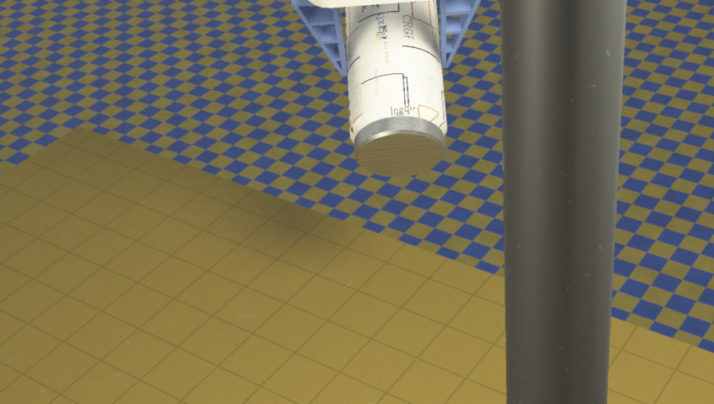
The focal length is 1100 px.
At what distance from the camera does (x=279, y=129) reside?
99.79 inches

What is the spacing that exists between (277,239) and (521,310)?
0.63 meters

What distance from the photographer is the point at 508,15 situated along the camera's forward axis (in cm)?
35.6

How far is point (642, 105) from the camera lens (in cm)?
249.9

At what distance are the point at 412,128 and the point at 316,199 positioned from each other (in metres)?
1.53

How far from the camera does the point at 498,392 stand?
0.84m

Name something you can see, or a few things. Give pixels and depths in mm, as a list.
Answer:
- jar (396, 87): 777 mm

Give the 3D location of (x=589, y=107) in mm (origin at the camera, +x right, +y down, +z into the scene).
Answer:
(76, -31, 360)

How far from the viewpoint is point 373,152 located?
0.79m

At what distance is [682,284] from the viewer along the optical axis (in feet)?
6.52

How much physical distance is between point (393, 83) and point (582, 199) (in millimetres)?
411

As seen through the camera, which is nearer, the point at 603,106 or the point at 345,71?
the point at 603,106

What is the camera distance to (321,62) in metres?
2.78

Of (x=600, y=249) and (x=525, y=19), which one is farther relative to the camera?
(x=600, y=249)

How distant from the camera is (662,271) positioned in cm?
202.3

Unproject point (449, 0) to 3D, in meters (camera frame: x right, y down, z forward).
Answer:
(0.064, -0.139, 0.760)

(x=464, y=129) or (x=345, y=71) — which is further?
(x=464, y=129)

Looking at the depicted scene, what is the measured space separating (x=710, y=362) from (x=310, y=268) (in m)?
0.35
